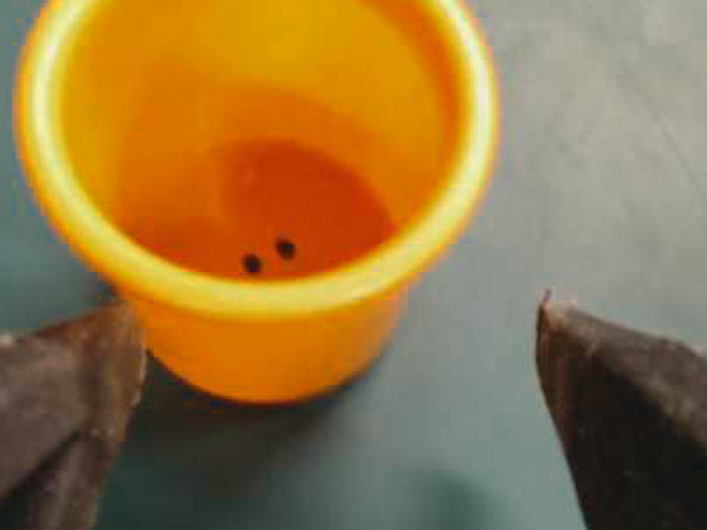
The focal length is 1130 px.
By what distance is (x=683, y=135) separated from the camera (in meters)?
0.21

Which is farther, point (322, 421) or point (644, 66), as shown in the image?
point (644, 66)

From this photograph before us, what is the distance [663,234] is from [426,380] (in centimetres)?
5.1

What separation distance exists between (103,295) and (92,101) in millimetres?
52

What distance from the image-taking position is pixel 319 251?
7.04 inches

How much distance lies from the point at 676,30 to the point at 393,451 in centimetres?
9.9

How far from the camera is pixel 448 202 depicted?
0.414 feet

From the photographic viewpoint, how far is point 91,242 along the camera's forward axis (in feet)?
0.43

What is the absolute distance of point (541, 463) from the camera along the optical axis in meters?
0.18

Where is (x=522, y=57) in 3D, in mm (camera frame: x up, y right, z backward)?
(39, 31, -211)

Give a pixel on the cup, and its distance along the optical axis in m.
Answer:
[258, 142], 0.174 m

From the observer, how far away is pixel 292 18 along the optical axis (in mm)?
152

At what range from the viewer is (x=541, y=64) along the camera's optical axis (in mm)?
211

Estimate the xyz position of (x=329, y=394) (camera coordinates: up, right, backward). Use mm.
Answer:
(-21, -4, -181)

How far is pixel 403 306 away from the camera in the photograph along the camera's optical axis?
0.19 metres

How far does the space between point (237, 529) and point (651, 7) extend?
0.412 ft

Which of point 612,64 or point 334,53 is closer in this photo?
point 334,53

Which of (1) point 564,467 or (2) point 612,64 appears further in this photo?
(2) point 612,64
